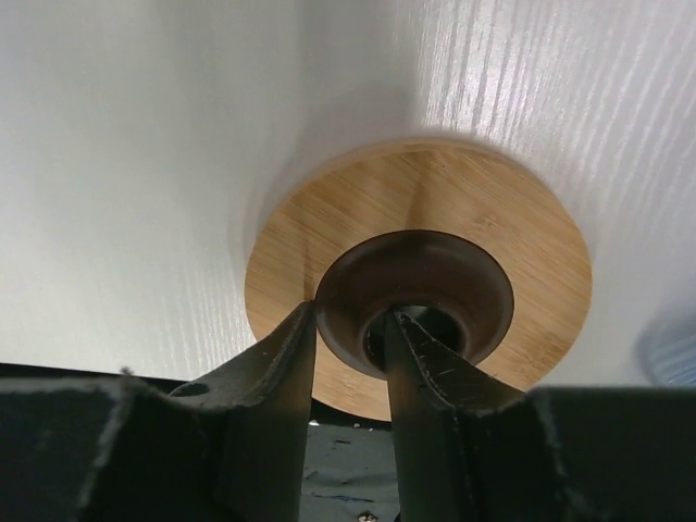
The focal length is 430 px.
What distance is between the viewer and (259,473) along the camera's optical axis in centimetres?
5.9

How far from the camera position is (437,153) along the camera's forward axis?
0.121 metres

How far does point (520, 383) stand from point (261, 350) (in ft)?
0.372

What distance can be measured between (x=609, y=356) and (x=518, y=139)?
0.104m

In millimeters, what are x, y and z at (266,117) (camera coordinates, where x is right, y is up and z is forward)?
(-26, 44, 129)

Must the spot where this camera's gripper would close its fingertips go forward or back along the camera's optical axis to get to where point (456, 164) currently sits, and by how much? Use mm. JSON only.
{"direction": "back", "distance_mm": 27}

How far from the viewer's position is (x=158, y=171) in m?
0.140

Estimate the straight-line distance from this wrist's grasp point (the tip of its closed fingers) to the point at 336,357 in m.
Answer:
0.023

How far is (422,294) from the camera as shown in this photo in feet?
0.442

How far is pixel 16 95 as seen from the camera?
0.425 ft

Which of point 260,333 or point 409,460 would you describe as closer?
point 409,460

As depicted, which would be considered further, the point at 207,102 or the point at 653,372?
the point at 653,372

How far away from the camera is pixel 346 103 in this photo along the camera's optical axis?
125 mm

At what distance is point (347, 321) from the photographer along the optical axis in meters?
0.145

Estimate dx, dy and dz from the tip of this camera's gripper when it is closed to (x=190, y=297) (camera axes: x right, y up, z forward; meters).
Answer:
(-0.064, 0.004, 0.020)

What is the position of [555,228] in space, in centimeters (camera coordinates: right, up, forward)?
(6.3, 1.1, 13.1)

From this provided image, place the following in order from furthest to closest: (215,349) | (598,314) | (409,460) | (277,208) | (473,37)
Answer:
(215,349) → (598,314) → (277,208) → (473,37) → (409,460)

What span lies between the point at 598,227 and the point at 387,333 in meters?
0.081

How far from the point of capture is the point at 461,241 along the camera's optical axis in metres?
0.133

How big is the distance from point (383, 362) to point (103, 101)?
0.124m

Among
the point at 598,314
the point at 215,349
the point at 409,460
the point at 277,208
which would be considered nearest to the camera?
the point at 409,460

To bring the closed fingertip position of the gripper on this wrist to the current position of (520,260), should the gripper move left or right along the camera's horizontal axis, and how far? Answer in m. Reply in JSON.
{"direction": "right", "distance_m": 0.055}

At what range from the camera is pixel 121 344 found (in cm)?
18.8

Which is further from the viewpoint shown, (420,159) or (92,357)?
(92,357)

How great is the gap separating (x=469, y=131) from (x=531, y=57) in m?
0.025

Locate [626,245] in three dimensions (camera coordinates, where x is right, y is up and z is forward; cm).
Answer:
(9.4, 0.7, 14.4)

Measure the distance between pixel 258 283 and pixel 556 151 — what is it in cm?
10.7
